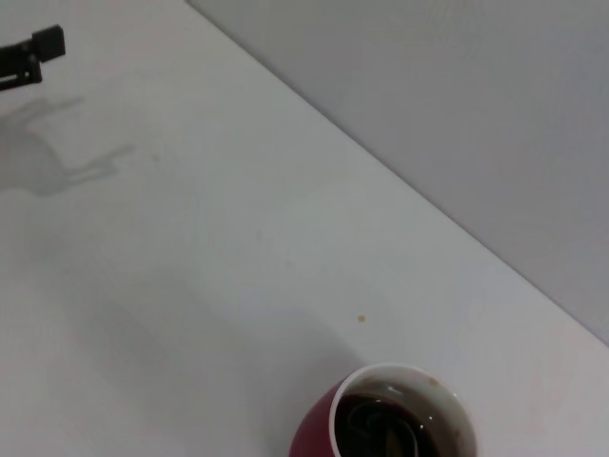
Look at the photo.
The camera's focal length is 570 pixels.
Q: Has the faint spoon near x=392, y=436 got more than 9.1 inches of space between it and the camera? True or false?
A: True.
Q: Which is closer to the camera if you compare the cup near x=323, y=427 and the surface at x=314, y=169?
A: The cup near x=323, y=427.
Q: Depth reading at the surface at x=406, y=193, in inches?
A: About 20.8 inches.
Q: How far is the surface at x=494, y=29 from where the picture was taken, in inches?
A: About 15.4 inches.
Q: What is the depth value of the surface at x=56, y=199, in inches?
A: About 16.9 inches.
